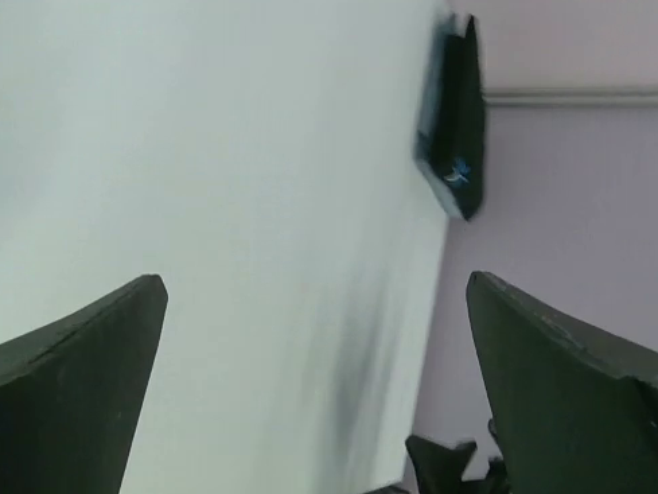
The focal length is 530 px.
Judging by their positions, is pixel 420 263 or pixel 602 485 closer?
pixel 602 485

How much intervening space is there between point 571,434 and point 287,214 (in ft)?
1.08

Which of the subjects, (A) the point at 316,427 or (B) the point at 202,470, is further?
(A) the point at 316,427

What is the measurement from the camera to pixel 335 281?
1.684 ft

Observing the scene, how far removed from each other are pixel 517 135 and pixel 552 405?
37.88 inches

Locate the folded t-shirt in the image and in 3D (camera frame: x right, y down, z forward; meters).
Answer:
[458,123], at (0.174, -0.167, 0.704)

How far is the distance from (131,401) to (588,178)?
3.097 feet

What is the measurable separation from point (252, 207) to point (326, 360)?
21.0 cm

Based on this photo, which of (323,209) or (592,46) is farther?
(592,46)

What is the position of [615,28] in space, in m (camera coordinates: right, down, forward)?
(0.432, -0.329, 0.778)

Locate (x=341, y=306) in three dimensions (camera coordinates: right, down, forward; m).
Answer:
(0.012, 0.059, 0.532)

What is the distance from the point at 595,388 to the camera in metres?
0.08

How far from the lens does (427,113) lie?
0.72 metres

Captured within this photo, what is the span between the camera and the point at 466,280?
93.9 centimetres

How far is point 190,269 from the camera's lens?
31.2 centimetres

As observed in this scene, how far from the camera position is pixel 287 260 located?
1.374 ft

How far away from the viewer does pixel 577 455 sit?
90 millimetres

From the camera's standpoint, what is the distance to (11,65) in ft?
0.65
